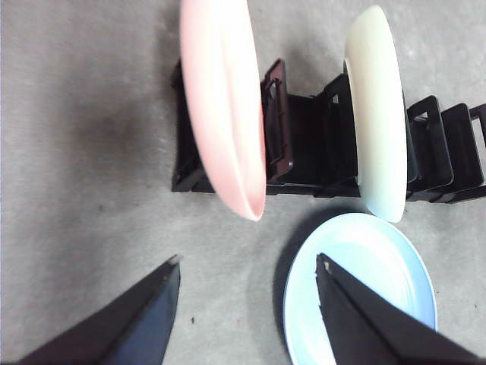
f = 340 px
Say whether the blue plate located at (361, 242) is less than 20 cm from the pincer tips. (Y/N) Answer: N
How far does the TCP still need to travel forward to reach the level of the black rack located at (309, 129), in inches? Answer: 11.5
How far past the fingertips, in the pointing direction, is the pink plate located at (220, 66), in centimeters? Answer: 8.7
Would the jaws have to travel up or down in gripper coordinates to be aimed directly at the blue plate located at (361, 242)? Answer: down
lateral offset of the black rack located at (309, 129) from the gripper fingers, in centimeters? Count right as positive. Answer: 6.9
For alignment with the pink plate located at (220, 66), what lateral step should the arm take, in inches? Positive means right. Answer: -0.6
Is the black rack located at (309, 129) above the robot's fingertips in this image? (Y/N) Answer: Y
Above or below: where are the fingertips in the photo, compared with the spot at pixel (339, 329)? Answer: above
